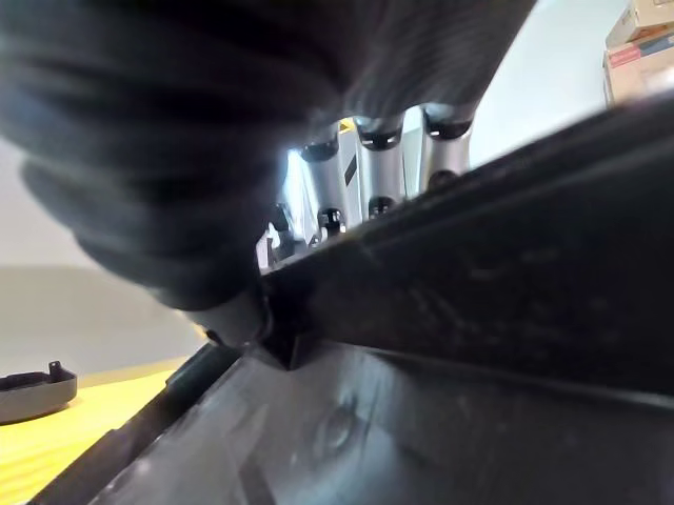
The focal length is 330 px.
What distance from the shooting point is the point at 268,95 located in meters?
0.055

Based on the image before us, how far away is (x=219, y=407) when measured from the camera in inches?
4.64

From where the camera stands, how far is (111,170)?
0.055 m

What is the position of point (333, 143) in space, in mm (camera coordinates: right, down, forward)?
(5, -52, 138)

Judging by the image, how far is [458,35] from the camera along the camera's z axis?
7.2cm

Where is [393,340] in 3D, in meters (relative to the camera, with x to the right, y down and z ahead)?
(0.017, 0.017, 0.079)

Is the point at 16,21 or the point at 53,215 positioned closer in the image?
the point at 16,21

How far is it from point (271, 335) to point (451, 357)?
0.177ft

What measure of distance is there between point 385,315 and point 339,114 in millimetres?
52

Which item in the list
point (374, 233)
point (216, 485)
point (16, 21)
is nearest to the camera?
point (16, 21)

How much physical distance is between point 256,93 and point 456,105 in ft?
0.211

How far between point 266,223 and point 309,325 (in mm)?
34

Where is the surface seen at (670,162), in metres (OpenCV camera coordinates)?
(0.040, -0.012, 0.037)

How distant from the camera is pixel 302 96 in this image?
6.0 cm

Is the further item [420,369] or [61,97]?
[420,369]

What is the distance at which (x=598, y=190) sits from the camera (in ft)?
0.138

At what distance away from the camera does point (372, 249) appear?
68 millimetres

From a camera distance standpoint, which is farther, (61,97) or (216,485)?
(216,485)

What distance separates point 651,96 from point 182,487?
0.433 feet

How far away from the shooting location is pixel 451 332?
0.067 meters

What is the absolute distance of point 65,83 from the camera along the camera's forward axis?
47 millimetres

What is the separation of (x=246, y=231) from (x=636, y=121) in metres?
0.064

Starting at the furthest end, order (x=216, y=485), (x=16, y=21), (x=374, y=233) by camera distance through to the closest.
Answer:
(x=216, y=485), (x=374, y=233), (x=16, y=21)
